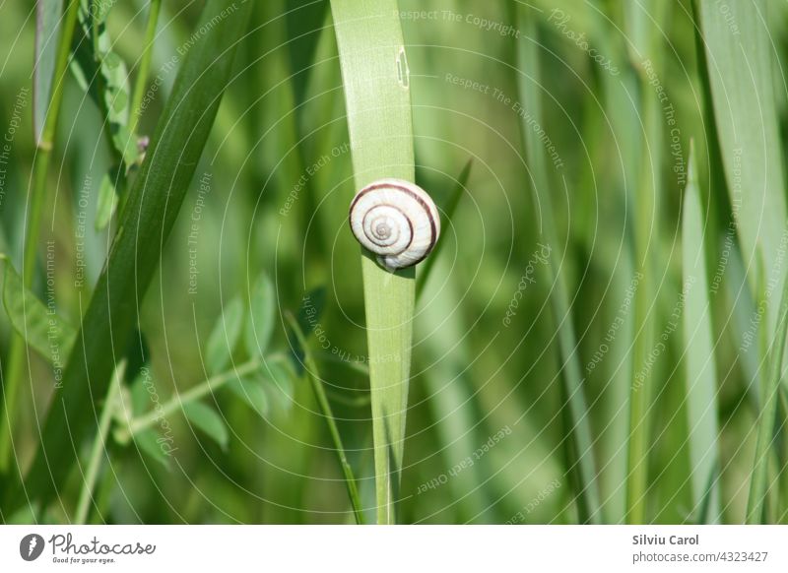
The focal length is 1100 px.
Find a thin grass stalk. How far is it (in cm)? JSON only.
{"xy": [641, 328], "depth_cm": 19.2}
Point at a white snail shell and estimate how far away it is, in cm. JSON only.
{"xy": [395, 222], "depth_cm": 18.5}
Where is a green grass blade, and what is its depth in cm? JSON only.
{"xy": [557, 279], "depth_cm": 19.6}
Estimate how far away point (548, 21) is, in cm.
20.1
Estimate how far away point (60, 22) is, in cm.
18.7
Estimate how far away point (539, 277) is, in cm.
20.3
